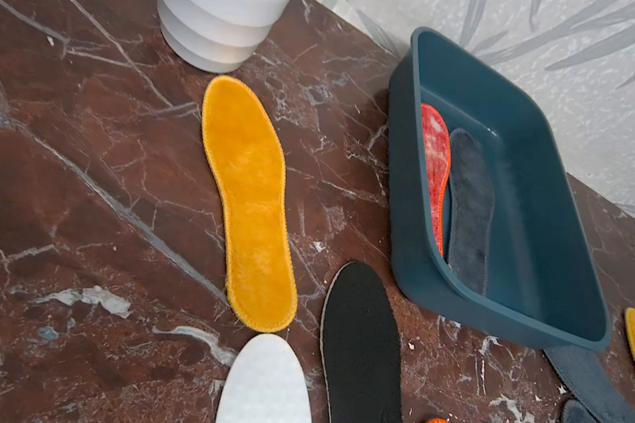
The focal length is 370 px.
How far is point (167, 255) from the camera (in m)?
0.28
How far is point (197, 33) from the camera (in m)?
0.33
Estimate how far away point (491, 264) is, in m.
0.44
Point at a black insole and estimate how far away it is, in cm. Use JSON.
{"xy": [360, 332], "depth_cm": 31.8}
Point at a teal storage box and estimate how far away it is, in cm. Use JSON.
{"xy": [540, 306], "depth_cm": 43.7}
